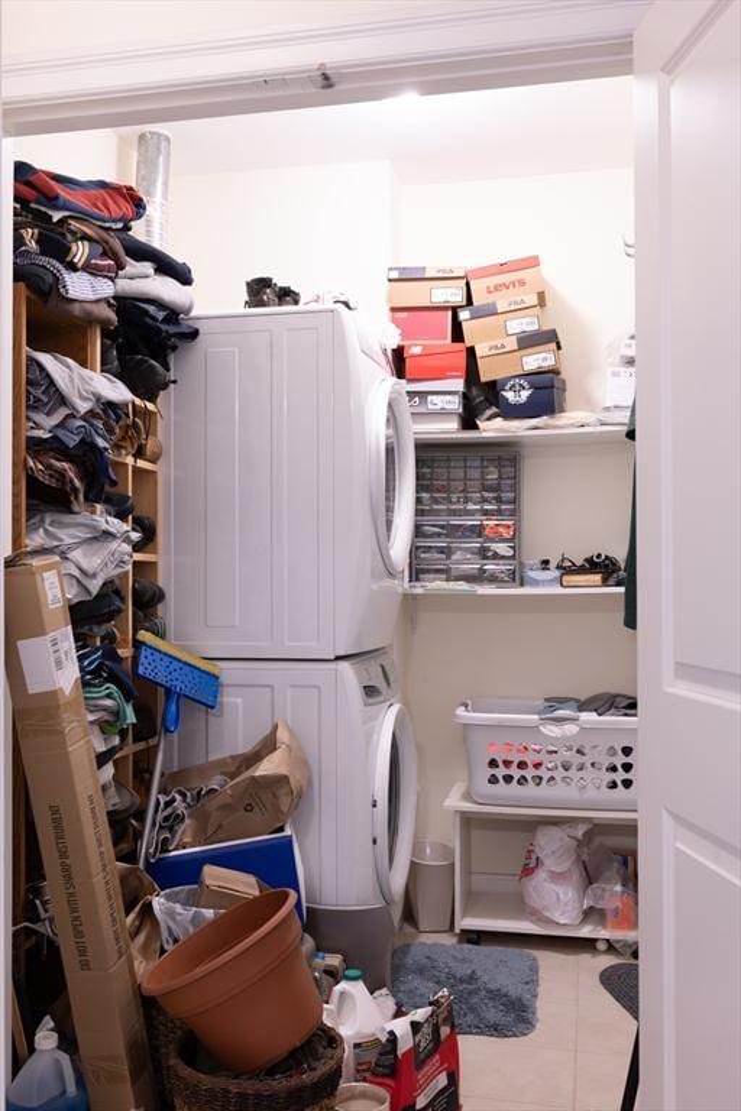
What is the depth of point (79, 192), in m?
2.416
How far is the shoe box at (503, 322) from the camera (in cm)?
372.7
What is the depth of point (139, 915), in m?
2.332
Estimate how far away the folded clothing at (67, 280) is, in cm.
231.6
